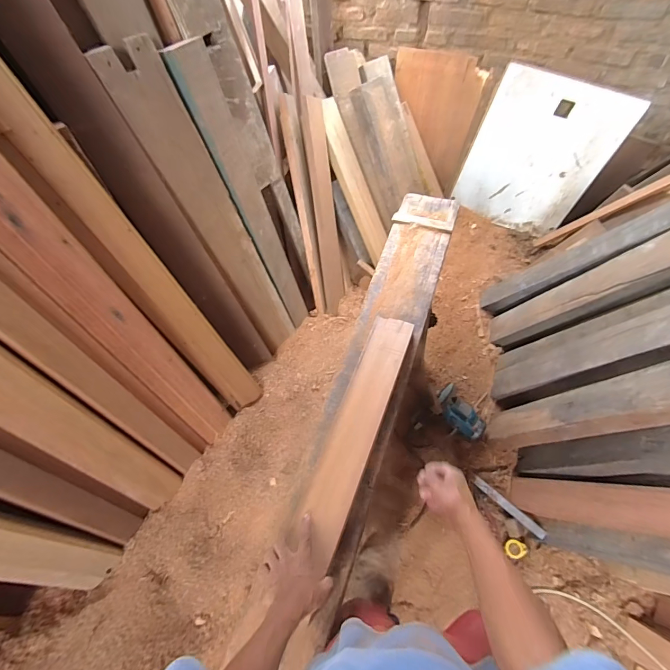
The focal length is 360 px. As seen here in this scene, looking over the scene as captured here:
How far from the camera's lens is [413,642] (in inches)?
20.95

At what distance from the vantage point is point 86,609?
87.1 centimetres

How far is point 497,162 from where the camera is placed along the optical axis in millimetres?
1657

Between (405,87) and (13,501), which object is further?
(405,87)

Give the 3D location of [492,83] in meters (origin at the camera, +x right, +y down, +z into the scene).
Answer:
(0.647, -1.031, 1.441)

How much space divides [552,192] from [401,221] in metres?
0.99

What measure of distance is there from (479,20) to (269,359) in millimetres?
1498

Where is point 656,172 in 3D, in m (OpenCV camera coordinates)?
(1.317, -0.668, 1.437)

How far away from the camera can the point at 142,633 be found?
84.7 centimetres

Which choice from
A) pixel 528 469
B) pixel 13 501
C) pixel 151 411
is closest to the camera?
pixel 13 501

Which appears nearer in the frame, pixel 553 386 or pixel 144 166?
pixel 144 166

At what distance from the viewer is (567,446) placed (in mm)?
1136

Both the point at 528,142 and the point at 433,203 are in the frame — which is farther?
the point at 528,142

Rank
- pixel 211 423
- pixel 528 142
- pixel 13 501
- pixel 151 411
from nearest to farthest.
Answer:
pixel 13 501
pixel 151 411
pixel 211 423
pixel 528 142

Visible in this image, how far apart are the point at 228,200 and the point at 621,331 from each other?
3.753 feet

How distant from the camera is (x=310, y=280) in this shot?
145.0 centimetres

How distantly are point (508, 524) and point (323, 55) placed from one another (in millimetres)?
1833

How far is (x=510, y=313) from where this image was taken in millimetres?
1474

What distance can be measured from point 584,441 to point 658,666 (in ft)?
2.03

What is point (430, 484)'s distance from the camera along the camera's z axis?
65.0 cm

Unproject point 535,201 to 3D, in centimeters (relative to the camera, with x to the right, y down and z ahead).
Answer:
(97.8, -65.2, 172.4)

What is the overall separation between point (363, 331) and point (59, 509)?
81.0 centimetres

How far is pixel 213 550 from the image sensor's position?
97.4 cm
